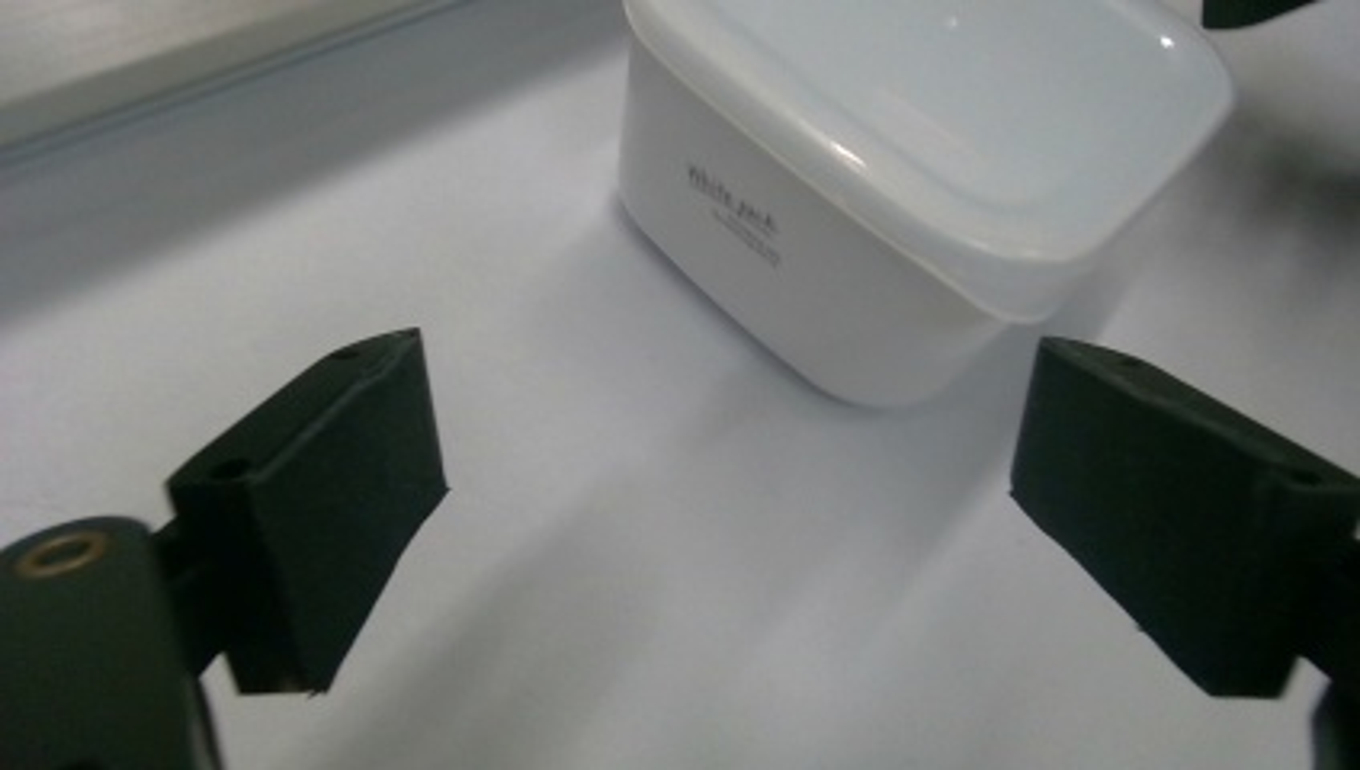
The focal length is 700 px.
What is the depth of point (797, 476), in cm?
16.0
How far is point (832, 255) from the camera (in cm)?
13.9
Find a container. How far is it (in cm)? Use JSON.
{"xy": [899, 178], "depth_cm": 11.8}
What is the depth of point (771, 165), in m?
0.134
